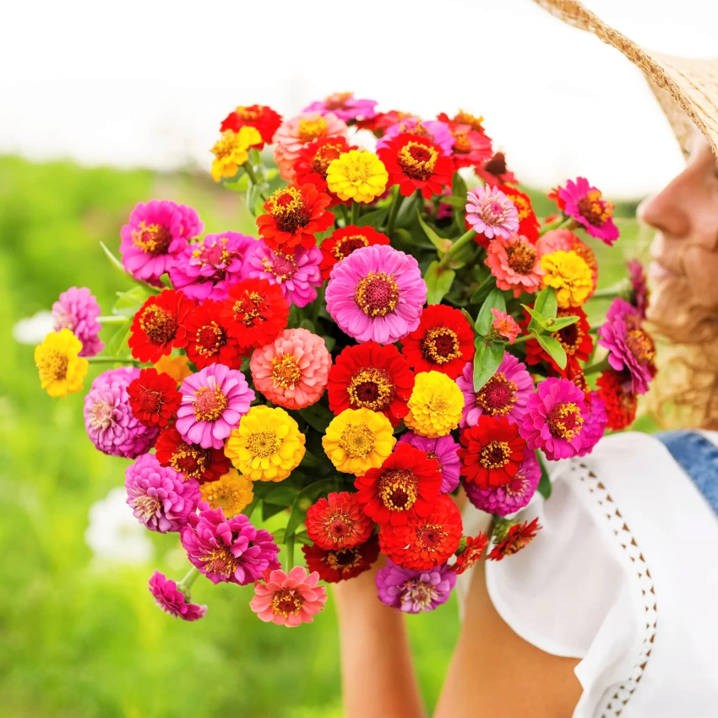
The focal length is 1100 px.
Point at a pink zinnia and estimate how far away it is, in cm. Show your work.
Pixel: (377, 294)
Edge pixels: (326, 301), (426, 287)
Span in the image = sqrt((426 - 326)**2 + (301 - 287)**2) = 101 px
Actual span ~ 5.9 cm
Depth = focal length * actual span / span in the image = 1100 * 5.9 / 101 = 64.3 cm
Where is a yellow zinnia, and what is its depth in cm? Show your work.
Pixel: (266, 444)
Edge pixels: (230, 459), (301, 432)
Span in the image = sqrt((301 - 230)**2 + (459 - 432)**2) = 76 px
Actual span ~ 4.4 cm
Depth = focal length * actual span / span in the image = 1100 * 4.4 / 76 = 63.7 cm
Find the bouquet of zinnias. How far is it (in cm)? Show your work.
Pixel: (352, 356)
Edge pixels: (99, 448), (639, 267)
Span in the image = sqrt((639 - 99)**2 + (448 - 267)**2) = 570 px
Actual span ~ 34.8 cm
Depth = focal length * actual span / span in the image = 1100 * 34.8 / 570 = 67.2 cm
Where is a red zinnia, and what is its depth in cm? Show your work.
Pixel: (399, 486)
Edge pixels: (364, 511), (437, 461)
Span in the image = sqrt((437 - 364)**2 + (511 - 461)**2) = 88 px
Actual span ~ 5.2 cm
Depth = focal length * actual span / span in the image = 1100 * 5.2 / 88 = 65.0 cm
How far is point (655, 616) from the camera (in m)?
0.719
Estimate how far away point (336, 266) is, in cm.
64.2
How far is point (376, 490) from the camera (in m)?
0.642
